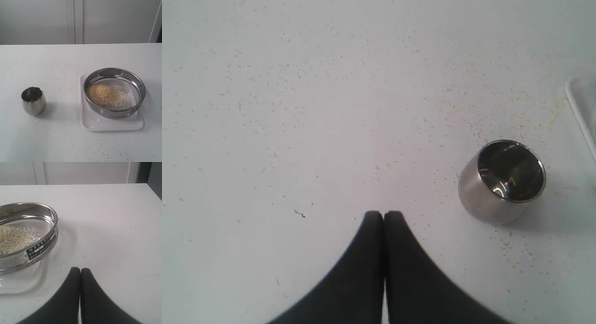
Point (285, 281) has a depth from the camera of thirty-three centimetres.
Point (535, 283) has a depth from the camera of thirty-four centimetres.
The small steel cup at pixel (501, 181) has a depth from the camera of thirty-eight centimetres.
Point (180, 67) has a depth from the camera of forty-five centimetres.
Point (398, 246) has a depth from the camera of nine centimetres.
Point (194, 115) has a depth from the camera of forty-one centimetres.
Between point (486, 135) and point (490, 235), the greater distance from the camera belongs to point (486, 135).
